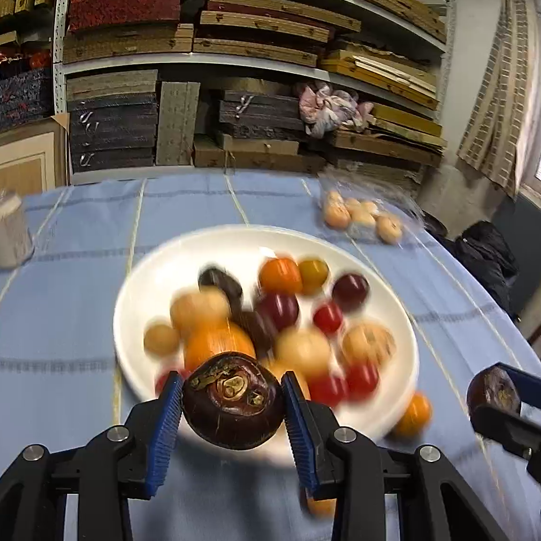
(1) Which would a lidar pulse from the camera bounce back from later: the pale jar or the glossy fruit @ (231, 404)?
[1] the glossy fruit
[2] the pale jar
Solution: [2] the pale jar
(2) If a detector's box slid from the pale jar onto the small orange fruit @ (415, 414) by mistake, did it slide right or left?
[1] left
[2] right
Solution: [2] right
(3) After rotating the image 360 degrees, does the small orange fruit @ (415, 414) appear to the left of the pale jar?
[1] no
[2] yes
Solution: [1] no
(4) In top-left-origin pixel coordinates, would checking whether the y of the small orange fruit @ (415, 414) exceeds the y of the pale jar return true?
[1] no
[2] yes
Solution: [2] yes
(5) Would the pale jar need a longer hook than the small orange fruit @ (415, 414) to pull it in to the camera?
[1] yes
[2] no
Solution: [1] yes
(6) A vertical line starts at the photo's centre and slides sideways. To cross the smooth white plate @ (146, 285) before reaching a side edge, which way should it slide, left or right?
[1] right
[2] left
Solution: [2] left
